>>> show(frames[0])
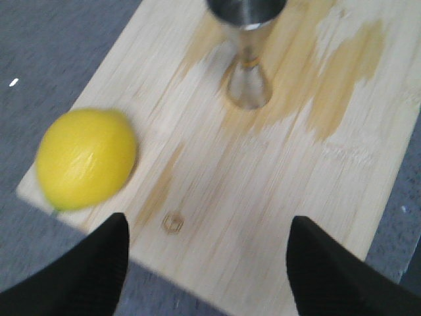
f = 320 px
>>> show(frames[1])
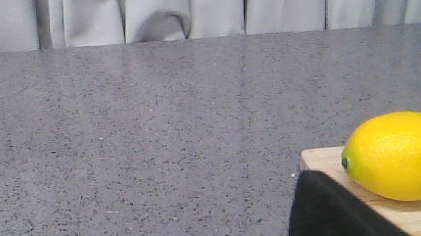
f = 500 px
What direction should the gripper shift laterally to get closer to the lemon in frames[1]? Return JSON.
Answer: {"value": "right"}
